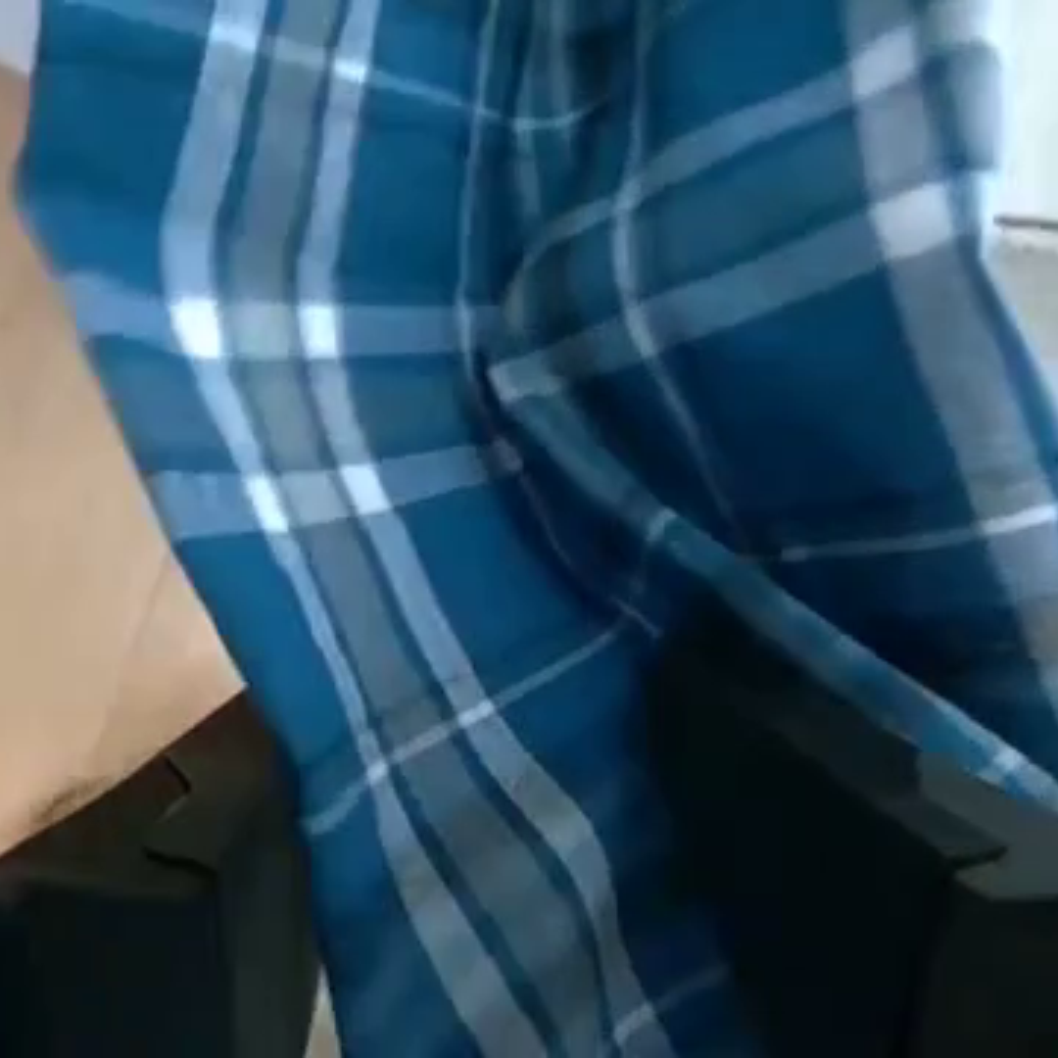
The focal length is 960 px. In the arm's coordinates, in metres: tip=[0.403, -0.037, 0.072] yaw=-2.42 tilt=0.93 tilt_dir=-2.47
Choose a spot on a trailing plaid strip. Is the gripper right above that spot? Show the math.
Trailing plaid strip: pixel (527, 589)
Spot straight below the gripper: (496, 694)
Offset right in the picture: about 0.001 m
Offset up in the picture: about 0.014 m
Picture right, in the arm's axes = (cos(yaw), sin(yaw)) = (cos(-2.42), sin(-2.42)) = (-0.751, -0.661)
Picture up, in the arm's axes = (-sin(yaw), cos(yaw)) = (0.661, -0.751)
Move = offset right * picture right + offset up * picture up = 0.001 * (-0.751, -0.661) + 0.014 * (0.661, -0.751) = (0.009, -0.011) m
Target = tip + move = (0.403, -0.037) + (0.009, -0.011) = (0.412, -0.048) m
Length of the move = sqrt(0.009^2 + (-0.011)^2) = 0.014 m
Lined up (within 0.02 m)? 0.014 < 0.02, so yes
